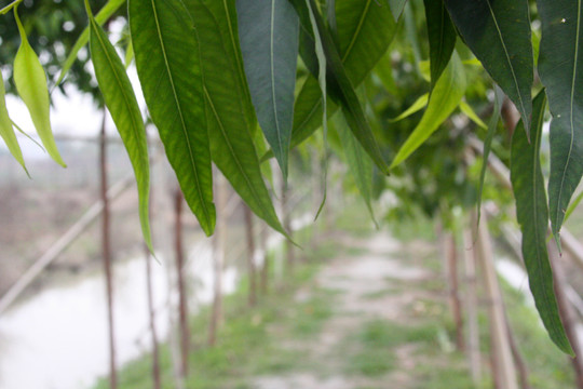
Prompt: What's the distance to the hanging leaf at (534, 220) from the camera position? (in cm)
Response: Around 50.8 cm.

